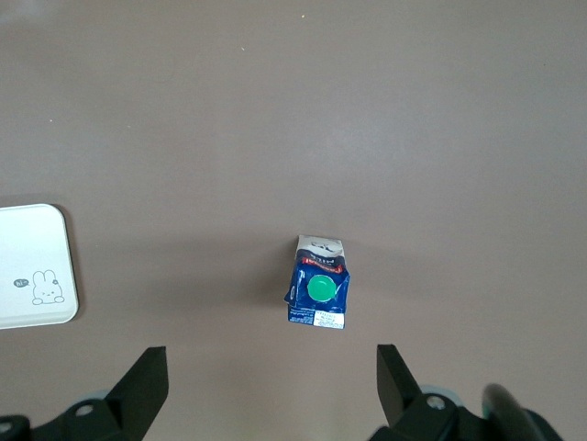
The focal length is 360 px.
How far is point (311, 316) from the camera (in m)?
0.44
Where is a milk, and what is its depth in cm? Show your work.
Location: (317, 294)
Edge pixels: (292, 278), (348, 285)
Apparent size = sqrt((348 - 292)**2 + (285 - 278)**2) = 56 px
True size ~ 7.0 cm
Depth = focal length * true size / apparent size = 360 * 7.0 / 56 = 45.0 cm
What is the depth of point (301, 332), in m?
0.66
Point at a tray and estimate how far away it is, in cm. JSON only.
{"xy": [35, 266], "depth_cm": 63.9}
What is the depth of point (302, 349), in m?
0.66
